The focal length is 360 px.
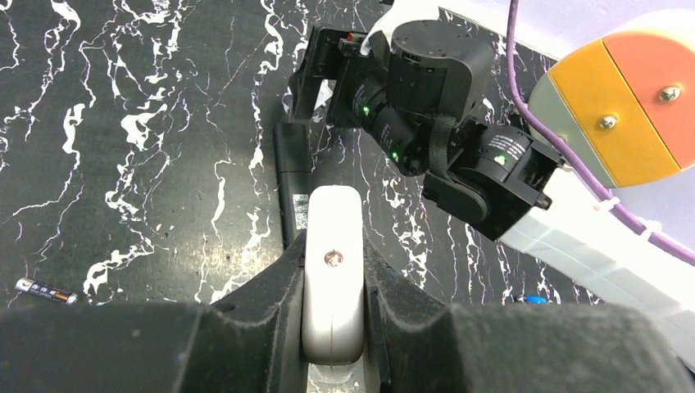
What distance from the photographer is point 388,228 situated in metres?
0.46

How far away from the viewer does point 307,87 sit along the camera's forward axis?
352 mm

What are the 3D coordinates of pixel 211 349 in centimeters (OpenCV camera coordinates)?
(-1.6, 1.8, 4.2)

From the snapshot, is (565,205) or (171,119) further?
(171,119)

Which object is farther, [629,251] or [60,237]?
[60,237]

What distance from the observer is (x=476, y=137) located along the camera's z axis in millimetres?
281

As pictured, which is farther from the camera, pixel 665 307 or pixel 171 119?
pixel 171 119

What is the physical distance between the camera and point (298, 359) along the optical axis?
101 millimetres

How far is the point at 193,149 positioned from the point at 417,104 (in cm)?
24.3

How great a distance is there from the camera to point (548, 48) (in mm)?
766

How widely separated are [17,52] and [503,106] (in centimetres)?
68.1

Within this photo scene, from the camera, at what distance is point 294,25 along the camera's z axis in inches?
19.04

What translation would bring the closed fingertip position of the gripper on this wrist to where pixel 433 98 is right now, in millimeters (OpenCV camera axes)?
(70, -92, 110)

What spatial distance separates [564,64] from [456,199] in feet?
1.40

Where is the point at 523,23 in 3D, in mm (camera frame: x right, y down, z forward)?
(369, -358, 710)

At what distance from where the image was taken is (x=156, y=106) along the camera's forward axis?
37.3 cm

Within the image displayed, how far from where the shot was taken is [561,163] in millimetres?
266

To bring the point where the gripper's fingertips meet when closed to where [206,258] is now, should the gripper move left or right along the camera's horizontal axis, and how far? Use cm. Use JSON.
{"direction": "left", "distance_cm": 13.4}

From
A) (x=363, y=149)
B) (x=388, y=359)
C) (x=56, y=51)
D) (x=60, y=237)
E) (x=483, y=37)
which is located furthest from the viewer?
(x=483, y=37)

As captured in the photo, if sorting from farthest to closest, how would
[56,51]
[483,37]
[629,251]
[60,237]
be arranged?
[483,37], [56,51], [60,237], [629,251]

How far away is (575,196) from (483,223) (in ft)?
0.22

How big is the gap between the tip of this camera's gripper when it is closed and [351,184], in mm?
308

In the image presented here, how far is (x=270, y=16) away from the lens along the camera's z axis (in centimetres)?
47.0

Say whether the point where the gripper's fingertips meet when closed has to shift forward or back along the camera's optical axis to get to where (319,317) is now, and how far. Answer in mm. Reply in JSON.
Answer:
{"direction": "back", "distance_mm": 51}

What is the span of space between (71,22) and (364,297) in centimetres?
43.4

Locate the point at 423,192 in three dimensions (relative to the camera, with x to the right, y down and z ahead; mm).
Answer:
(67, -6, 288)

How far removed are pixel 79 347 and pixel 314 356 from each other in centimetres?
7.4
